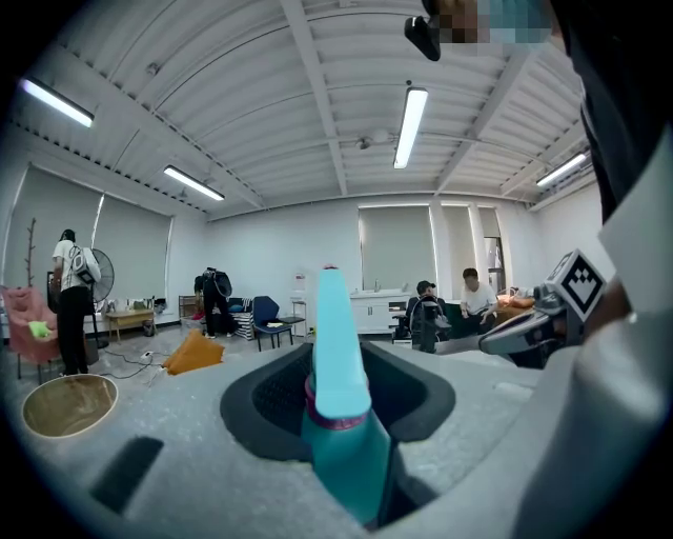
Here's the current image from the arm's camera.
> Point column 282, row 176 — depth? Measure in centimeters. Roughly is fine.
267 centimeters
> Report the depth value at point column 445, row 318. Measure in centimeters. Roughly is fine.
141 centimeters
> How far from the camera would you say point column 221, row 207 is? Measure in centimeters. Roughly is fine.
355 centimeters
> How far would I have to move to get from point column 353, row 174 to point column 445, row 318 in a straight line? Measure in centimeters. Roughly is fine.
277 centimeters
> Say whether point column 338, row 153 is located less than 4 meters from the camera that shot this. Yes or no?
Yes
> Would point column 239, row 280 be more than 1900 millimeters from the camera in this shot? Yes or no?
Yes
